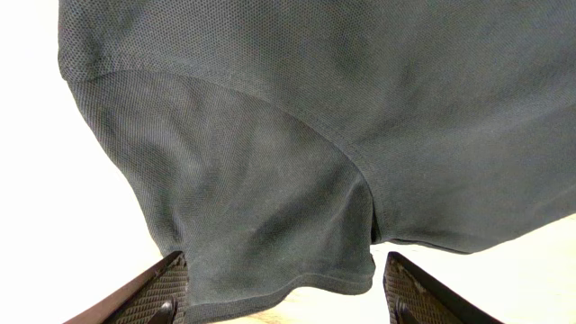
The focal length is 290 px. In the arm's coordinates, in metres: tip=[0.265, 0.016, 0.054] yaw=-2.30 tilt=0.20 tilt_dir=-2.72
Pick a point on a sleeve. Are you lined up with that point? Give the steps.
Sleeve: pixel (269, 180)
Going straight down, the gripper lands at: (262, 161)
Gap right in the picture ≈ 0.004 m
Gap up in the picture ≈ -0.013 m
Picture right, in the arm's axes = (cos(yaw), sin(yaw)) = (cos(-2.30), sin(-2.30)) = (-0.666, -0.746)
Picture up, in the arm's axes = (-sin(yaw), cos(yaw)) = (0.746, -0.666)
Move = gap right * picture right + gap up * picture up = 0.004 * (-0.666, -0.746) + (-0.013) * (0.746, -0.666) = (-0.012, 0.006) m
New position = tip + move = (0.265, 0.016) + (-0.012, 0.006) = (0.253, 0.022) m
Distance to move = sqrt((-0.012)^2 + 0.006^2) = 0.013 m
Lined up (within 0.02 m)? 0.013 < 0.02, so yes
